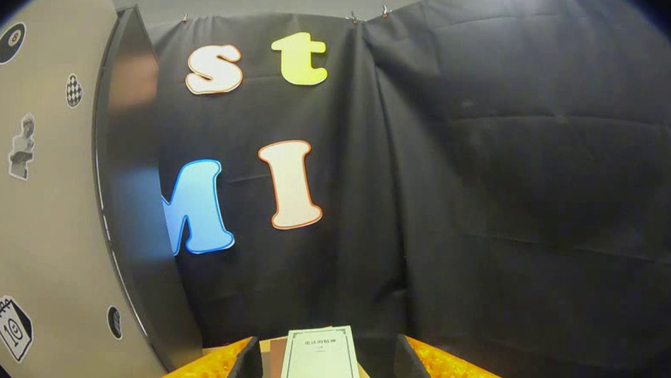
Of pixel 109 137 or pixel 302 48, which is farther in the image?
pixel 302 48

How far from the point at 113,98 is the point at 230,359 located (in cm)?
39.0

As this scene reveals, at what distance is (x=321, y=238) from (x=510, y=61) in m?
0.876

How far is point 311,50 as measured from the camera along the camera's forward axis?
0.934 meters

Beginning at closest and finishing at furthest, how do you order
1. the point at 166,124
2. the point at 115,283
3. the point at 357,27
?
the point at 115,283, the point at 166,124, the point at 357,27

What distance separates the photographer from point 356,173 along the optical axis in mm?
911

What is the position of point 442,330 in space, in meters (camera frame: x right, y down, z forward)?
(0.374, 0.529, 0.767)

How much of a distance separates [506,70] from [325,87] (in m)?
0.611

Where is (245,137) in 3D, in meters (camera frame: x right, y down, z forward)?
(-0.280, -0.191, 0.828)

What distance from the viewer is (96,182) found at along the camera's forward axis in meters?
0.244

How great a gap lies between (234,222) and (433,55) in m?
0.892

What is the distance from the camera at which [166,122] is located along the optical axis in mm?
700

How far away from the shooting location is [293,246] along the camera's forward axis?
0.859m

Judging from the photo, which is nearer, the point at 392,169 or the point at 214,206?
the point at 214,206

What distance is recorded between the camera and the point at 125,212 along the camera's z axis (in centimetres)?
31.2

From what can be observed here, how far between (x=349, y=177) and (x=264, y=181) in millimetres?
278

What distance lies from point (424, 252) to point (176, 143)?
86.4 cm

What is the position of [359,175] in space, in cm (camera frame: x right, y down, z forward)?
(7.9, -5.1, 91.1)

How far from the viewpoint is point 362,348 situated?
2.909 ft

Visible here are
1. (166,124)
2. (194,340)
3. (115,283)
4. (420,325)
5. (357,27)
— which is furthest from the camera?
(357,27)

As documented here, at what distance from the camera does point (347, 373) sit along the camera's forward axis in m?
0.451

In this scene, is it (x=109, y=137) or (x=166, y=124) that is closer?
(x=109, y=137)

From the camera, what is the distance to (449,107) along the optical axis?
76.8cm
